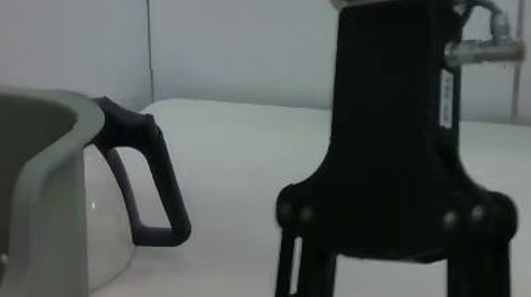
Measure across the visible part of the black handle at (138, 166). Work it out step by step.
Physical span: about 10.7 cm
Edges: (112, 100), (171, 245)
Apparent span = sqrt((171 - 112)^2 + (245 - 100)^2) = 157 px
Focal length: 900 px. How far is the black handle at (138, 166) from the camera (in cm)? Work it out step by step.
Distance = focal length * physical span / apparent span = 900 * 10.7 / 157 = 61.3 cm
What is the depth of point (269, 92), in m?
0.95
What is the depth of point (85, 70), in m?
0.83
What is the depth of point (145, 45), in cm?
97.0
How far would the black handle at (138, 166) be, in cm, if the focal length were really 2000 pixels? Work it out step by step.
Distance = focal length * physical span / apparent span = 2000 * 10.7 / 157 = 136.3 cm
